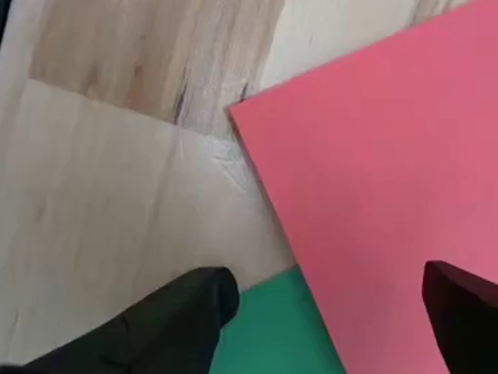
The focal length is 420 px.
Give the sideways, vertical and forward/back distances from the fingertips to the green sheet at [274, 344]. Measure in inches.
0.6 in to the left, 0.7 in down, 0.2 in back.
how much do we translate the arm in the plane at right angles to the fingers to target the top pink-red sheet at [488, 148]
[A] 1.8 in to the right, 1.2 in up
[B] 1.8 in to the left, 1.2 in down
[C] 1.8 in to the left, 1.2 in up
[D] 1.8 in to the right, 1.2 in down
[A] 1.8 in to the right, 1.2 in up
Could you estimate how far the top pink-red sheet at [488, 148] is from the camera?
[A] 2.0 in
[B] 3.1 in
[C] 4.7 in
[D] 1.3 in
[C] 4.7 in
